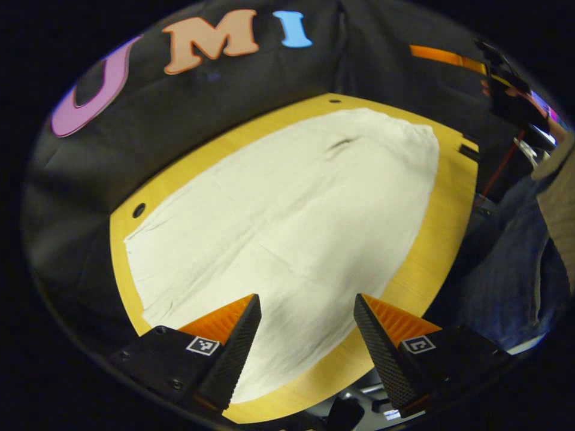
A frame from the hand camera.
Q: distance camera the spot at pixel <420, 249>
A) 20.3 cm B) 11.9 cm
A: A)
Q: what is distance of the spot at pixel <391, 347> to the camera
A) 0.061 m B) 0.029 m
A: A)
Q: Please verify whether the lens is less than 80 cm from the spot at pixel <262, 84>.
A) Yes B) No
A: A)
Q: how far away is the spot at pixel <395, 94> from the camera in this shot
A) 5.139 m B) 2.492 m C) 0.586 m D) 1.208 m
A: C)
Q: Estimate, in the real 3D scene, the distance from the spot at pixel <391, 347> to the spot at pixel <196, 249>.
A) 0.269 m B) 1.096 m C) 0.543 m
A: A)
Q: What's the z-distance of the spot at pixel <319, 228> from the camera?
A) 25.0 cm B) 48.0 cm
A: A)
